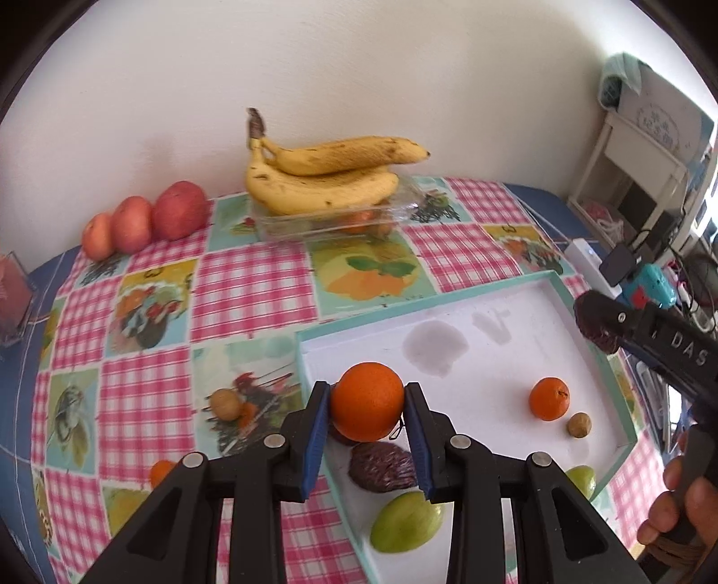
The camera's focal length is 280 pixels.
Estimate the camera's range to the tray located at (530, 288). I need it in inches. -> That's 10.7 in.
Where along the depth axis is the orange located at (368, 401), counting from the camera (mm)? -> It's about 106 mm away.
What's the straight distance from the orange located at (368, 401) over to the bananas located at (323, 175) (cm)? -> 26.3 cm
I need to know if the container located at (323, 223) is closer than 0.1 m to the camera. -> no
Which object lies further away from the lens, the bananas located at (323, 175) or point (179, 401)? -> It's the bananas located at (323, 175).
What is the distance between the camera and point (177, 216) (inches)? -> 10.2 in or so.
